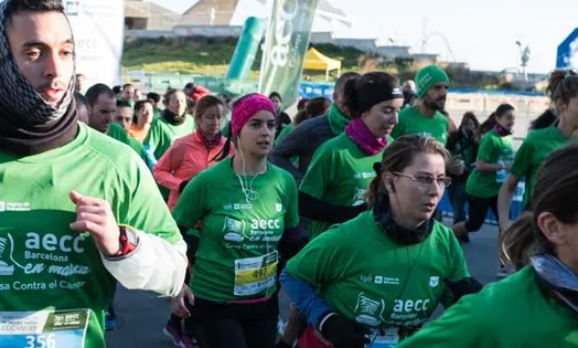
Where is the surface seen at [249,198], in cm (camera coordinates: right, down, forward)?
(-20, 12, 524)

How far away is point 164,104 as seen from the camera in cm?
1098

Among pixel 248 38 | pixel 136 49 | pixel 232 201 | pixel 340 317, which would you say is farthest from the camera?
pixel 136 49

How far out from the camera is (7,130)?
2.76 metres

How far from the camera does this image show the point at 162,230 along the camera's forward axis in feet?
9.95

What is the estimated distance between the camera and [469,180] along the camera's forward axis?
38.4 ft

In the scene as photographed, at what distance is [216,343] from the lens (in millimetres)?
4891

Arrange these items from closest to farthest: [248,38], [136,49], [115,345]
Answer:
[115,345], [248,38], [136,49]

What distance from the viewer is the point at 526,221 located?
2.78 m

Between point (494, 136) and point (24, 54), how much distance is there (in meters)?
9.04

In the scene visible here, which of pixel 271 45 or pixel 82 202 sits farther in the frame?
pixel 271 45

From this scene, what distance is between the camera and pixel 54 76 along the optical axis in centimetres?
276

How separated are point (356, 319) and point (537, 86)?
50146 millimetres

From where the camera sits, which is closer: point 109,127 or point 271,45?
point 109,127

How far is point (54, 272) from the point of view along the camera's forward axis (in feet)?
9.11

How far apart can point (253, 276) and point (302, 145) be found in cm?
269

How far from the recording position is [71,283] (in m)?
2.81

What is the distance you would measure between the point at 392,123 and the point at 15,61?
11.9 ft

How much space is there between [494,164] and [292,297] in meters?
7.77

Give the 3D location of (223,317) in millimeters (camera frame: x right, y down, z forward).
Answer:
(-317, 695, 4993)

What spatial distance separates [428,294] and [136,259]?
1.46 meters

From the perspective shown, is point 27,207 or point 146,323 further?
point 146,323

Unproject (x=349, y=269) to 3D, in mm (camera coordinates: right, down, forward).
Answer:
(220, 349, 3836)
